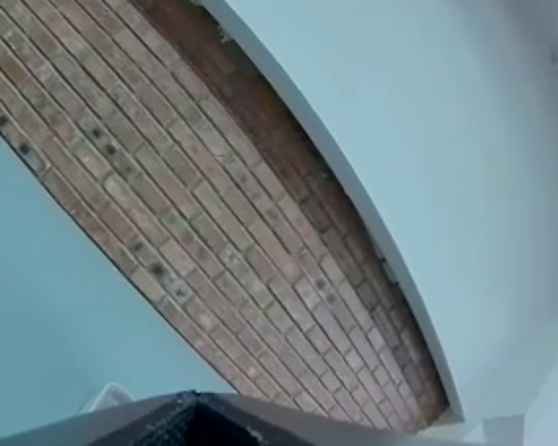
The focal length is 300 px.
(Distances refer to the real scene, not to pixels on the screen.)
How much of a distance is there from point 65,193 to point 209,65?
573 millimetres

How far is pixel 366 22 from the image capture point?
34.55 inches

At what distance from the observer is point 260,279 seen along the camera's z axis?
943mm

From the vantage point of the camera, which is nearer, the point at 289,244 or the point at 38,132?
the point at 38,132

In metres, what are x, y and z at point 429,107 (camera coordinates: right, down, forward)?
(0.527, -0.394, 0.996)

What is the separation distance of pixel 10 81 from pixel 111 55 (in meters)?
0.31

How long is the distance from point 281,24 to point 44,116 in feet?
2.37

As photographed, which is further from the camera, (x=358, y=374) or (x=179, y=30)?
(x=358, y=374)

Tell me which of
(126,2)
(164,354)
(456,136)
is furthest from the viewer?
(456,136)

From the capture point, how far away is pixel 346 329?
1.10m

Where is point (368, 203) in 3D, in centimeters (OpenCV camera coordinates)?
(27.5, -6.1, 93.3)

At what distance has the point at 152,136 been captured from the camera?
77.8cm

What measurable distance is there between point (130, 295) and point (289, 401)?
0.74 meters

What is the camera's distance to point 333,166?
0.94m

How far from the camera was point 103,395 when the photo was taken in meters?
0.27

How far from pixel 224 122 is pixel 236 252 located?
0.40 m

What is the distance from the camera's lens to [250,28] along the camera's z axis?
0.73 m

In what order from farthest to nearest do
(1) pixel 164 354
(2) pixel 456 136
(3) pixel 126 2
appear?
(2) pixel 456 136, (3) pixel 126 2, (1) pixel 164 354

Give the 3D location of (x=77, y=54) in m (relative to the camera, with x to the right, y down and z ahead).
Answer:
(-0.552, -0.514, 0.670)

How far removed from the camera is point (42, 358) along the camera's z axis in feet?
0.83

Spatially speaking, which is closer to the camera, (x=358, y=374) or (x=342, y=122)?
(x=342, y=122)

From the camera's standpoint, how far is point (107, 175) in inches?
28.84

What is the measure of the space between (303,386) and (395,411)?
0.61 metres
